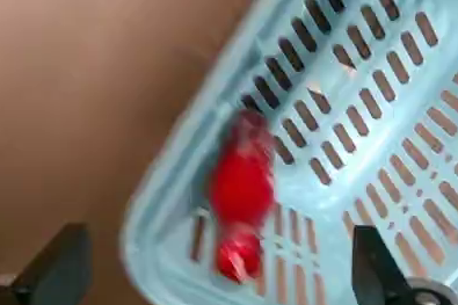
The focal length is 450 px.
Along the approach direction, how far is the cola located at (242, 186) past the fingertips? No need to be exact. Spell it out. Seventeen centimetres.
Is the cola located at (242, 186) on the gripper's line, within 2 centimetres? No.
